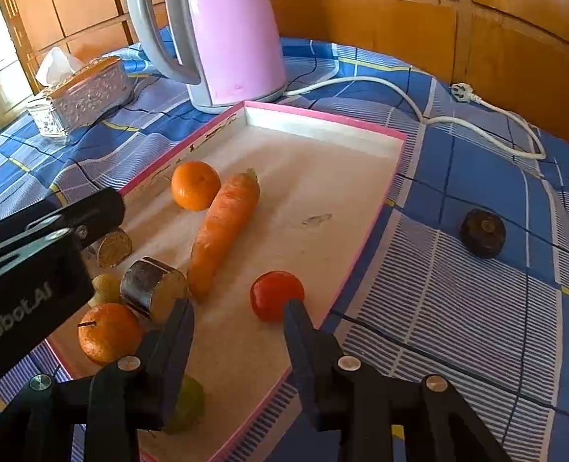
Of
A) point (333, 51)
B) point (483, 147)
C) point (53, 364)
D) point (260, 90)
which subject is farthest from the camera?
point (333, 51)

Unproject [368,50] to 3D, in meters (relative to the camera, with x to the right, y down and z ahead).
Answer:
(0.150, -0.292, 0.420)

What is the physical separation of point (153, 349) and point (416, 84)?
1.515 ft

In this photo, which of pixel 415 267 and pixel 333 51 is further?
pixel 333 51

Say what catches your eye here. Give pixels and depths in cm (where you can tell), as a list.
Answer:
- pink-rimmed tray [363,232]
- green fruit [188,405]: 11.8 cm
- dark fruit [482,234]: 19.2 cm
- pink kettle [215,21]: 27.4 cm
- red fruit [277,295]: 15.9 cm
- carrot [225,224]: 19.7 cm

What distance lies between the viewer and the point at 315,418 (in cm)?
6.7

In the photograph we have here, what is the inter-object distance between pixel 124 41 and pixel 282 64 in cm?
56.6

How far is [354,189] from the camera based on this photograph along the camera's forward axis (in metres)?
0.243

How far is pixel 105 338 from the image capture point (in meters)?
0.130

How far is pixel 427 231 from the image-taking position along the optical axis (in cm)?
21.8

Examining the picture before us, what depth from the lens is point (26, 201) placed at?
283 mm

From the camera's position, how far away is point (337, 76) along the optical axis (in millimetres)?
427

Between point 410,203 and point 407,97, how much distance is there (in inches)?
8.46

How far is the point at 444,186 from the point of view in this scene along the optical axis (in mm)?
252

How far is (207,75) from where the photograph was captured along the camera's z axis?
32.2 centimetres

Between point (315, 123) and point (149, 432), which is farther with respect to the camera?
point (315, 123)

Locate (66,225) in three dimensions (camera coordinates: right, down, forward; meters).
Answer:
(-0.076, -0.002, 0.086)

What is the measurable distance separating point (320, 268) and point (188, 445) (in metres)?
0.133
